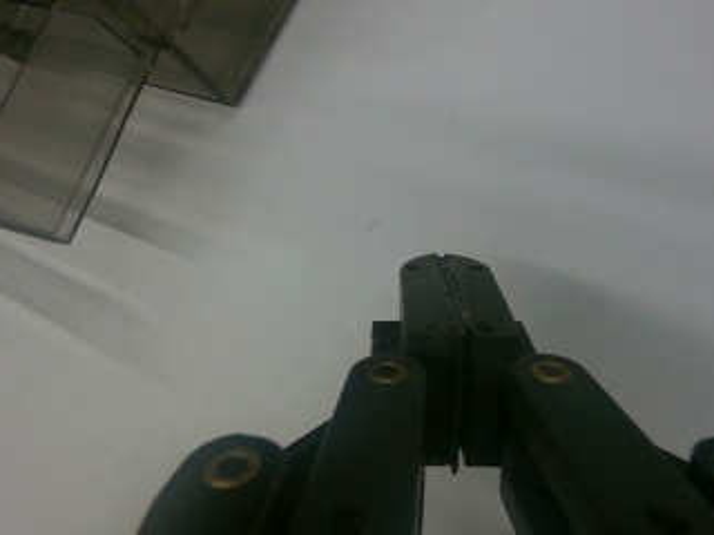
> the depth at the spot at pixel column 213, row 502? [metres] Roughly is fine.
I'd estimate 0.05 metres.
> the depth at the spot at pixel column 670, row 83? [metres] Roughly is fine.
I'd estimate 0.14 metres.
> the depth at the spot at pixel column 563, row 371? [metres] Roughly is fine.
I'd estimate 0.07 metres.
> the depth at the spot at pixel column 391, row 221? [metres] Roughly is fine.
I'd estimate 0.15 metres.
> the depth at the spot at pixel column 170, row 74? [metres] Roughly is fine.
I'd estimate 0.18 metres.
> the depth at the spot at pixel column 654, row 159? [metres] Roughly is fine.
I'd estimate 0.13 metres.
